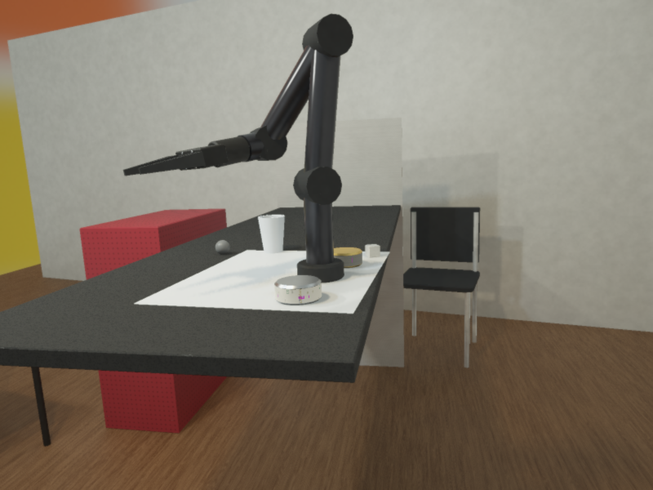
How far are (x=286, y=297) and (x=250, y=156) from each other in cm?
35.4

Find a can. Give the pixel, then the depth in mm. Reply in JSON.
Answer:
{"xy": [298, 290], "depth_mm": 810}

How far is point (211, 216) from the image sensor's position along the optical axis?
2410 millimetres

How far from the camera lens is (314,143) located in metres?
0.93

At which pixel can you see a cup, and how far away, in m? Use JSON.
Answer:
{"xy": [272, 233], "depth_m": 1.278}

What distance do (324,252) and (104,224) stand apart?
4.867 feet

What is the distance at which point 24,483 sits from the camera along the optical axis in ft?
5.87

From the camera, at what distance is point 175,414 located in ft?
6.76

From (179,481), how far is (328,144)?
1.47m

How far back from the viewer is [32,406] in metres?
2.37

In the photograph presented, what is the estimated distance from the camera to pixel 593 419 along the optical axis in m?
2.06

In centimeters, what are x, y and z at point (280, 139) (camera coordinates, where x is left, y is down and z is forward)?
(10.2, -23.3, 103.5)

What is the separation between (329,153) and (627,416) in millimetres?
1979

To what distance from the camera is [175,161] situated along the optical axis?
2.781ft

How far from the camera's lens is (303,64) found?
94.0 cm

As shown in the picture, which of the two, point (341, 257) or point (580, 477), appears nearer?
point (341, 257)

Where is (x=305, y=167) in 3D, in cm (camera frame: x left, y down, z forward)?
(4.2, -15.6, 95.3)

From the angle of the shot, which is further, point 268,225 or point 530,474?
point 530,474

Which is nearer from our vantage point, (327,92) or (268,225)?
(327,92)
